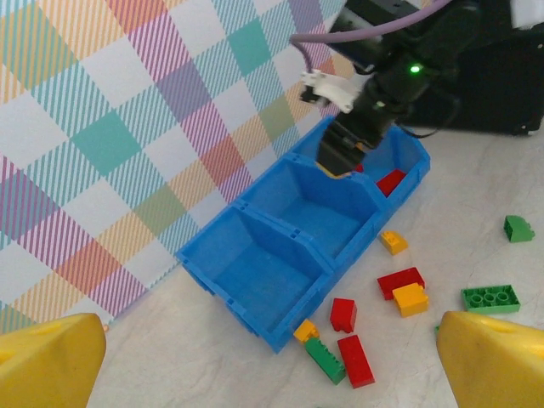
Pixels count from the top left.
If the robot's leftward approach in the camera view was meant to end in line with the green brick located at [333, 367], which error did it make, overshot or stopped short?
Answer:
overshot
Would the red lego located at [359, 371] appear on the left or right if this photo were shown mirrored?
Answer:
left
